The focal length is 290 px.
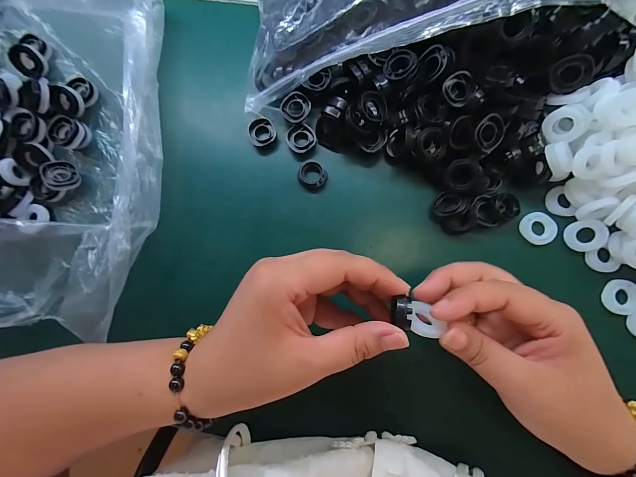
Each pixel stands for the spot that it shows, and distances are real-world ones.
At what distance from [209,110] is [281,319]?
8.94 inches

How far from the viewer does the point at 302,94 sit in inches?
10.30

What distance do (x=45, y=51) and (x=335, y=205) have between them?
328mm

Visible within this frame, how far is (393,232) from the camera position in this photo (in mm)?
260

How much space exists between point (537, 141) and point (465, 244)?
9.8 cm

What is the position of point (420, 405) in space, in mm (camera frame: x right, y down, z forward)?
(93, 151, 265)

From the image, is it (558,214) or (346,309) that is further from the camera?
(558,214)

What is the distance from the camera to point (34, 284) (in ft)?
0.880

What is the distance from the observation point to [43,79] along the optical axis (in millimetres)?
278

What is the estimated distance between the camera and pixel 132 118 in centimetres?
25.2

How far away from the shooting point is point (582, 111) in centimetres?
22.3

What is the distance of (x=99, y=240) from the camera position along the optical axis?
0.246 m

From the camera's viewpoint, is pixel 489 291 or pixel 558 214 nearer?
pixel 489 291

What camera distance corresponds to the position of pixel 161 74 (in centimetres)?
28.6

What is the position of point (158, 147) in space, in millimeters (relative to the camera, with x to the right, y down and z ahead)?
(-145, -83, 266)

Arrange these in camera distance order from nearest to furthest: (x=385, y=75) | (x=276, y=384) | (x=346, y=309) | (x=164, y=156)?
1. (x=276, y=384)
2. (x=346, y=309)
3. (x=385, y=75)
4. (x=164, y=156)

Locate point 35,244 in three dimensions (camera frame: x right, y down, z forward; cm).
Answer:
(-25.2, 0.6, 26.2)

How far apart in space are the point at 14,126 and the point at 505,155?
0.430m

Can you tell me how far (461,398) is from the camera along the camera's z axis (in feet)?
0.849

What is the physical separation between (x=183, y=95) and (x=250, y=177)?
0.362 ft

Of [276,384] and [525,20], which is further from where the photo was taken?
[525,20]

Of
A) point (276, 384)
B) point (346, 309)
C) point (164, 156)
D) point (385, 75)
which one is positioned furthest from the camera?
point (164, 156)

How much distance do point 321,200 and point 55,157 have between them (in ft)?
0.854
